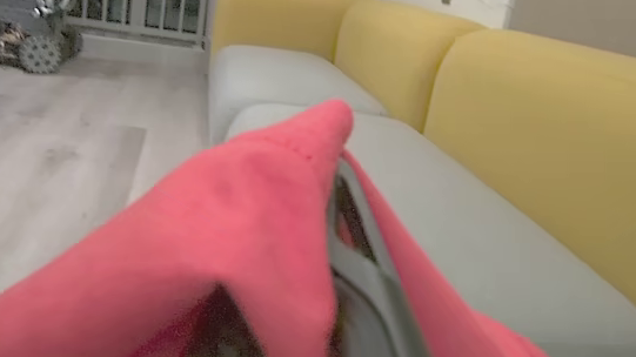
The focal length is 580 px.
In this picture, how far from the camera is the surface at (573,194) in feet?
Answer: 3.7 feet.
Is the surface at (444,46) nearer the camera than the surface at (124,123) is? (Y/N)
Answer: Y.
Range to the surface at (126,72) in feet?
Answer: 10.6 feet.
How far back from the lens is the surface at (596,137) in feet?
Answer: 3.6 feet.
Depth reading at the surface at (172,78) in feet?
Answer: 10.8 feet.
